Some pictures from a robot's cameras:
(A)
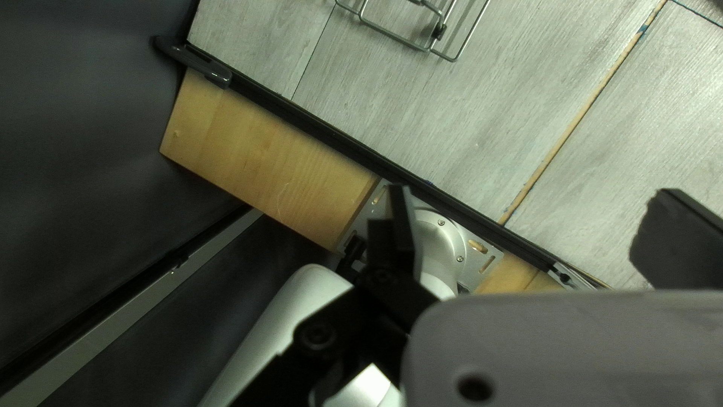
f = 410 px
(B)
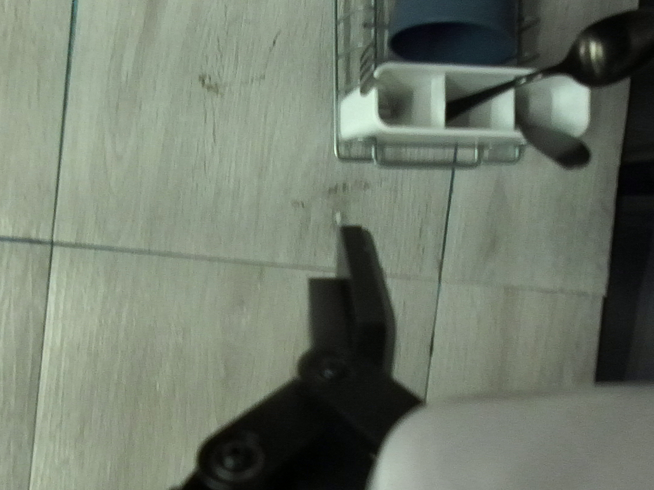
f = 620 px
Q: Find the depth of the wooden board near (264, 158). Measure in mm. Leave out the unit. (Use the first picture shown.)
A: 553
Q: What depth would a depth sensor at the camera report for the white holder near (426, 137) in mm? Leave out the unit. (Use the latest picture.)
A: 434
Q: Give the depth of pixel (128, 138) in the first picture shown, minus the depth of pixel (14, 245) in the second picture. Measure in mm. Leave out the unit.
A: 71
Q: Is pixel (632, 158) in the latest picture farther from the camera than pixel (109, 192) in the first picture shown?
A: yes
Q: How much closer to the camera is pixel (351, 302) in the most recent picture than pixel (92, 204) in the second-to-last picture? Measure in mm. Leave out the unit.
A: 365
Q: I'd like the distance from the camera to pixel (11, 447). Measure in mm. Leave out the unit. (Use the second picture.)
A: 444
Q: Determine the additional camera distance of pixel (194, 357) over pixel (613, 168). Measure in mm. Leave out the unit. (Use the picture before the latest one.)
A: 101
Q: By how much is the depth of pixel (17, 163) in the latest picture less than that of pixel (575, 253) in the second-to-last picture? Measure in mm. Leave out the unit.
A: 75
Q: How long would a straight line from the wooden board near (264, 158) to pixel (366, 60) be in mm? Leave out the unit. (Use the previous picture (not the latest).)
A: 189
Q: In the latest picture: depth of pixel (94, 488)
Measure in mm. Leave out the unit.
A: 462
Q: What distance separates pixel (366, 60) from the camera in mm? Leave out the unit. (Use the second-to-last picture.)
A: 490
